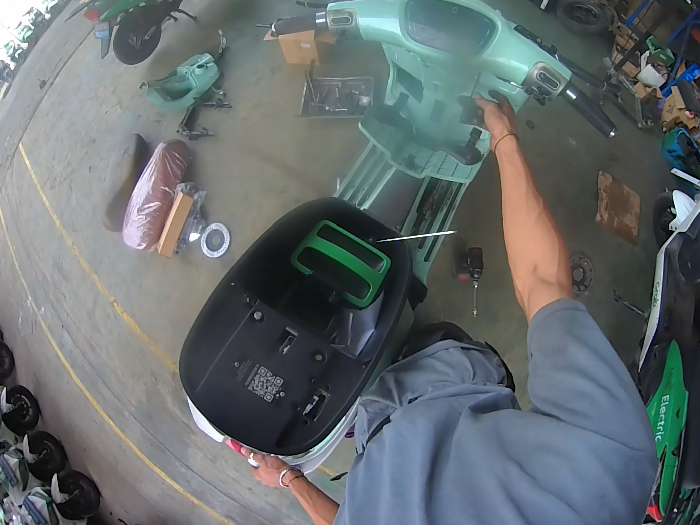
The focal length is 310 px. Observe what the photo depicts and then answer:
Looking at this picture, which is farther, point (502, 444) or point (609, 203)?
point (609, 203)

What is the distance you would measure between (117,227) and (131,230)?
0.17m

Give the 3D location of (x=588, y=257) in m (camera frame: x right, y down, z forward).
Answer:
(1.063, -0.011, 1.090)

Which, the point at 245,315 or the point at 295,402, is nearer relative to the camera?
the point at 295,402

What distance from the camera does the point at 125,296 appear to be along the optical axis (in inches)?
58.07

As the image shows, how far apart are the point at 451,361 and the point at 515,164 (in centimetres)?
33.6

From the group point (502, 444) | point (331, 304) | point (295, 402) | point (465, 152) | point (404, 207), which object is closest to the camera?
point (502, 444)

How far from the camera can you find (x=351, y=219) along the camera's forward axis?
665 millimetres

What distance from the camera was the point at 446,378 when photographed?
0.45 meters

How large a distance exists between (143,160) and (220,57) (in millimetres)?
841

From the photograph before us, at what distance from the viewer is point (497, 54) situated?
14.35 inches

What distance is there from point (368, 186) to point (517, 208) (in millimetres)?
727

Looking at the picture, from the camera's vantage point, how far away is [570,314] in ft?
0.82

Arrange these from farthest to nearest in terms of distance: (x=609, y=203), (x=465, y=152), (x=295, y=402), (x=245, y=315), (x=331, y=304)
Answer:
(x=609, y=203)
(x=465, y=152)
(x=331, y=304)
(x=245, y=315)
(x=295, y=402)

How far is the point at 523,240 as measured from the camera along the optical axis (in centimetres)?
37.4

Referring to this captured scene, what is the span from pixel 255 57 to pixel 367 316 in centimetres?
184.5

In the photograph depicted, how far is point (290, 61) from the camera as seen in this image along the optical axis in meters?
1.57

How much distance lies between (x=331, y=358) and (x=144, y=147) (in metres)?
1.91

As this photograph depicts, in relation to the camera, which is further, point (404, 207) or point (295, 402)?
point (404, 207)

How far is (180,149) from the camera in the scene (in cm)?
148.6

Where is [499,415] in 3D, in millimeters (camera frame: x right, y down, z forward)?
(144, 153, 253)

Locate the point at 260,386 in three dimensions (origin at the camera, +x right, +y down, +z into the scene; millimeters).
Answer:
(-124, 168, 389)

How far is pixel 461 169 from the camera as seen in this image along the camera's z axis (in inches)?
31.09
